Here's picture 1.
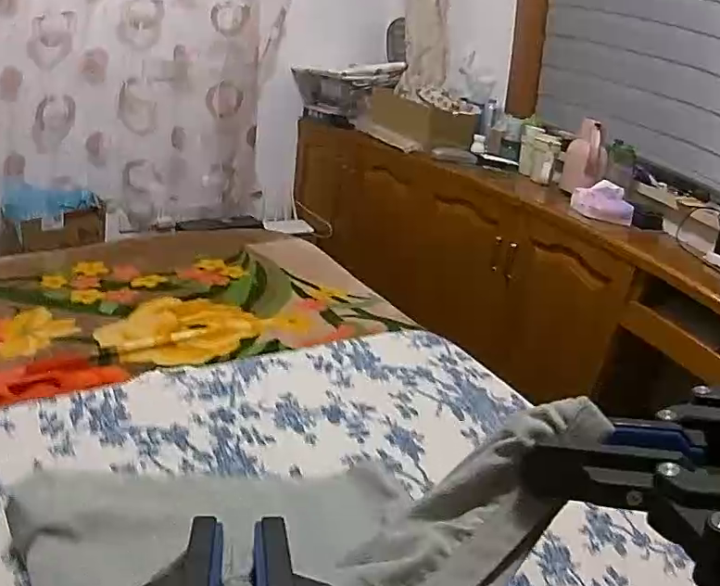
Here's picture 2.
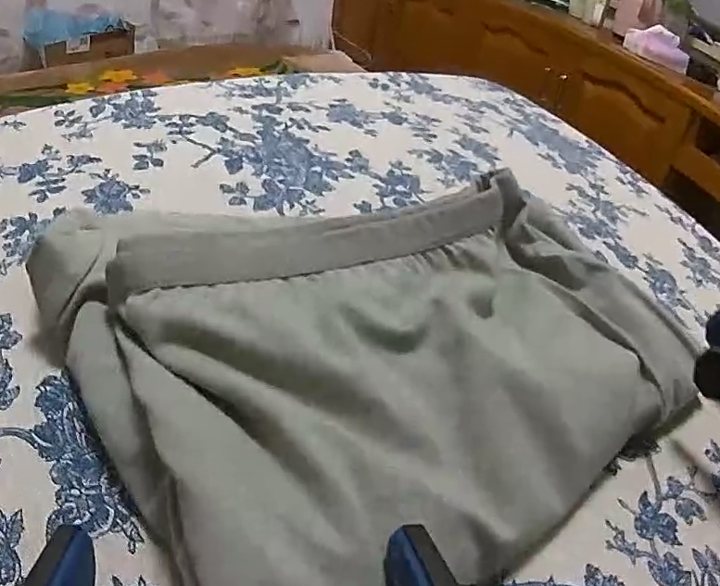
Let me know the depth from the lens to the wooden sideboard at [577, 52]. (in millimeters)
1354 mm.
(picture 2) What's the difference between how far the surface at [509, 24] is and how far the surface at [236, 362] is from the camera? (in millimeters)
1357 mm.
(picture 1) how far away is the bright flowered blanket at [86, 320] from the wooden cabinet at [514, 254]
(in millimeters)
1121 mm.
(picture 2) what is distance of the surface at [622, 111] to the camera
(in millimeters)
1294 mm.
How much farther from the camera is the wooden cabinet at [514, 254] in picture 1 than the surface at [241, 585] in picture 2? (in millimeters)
1478 mm.
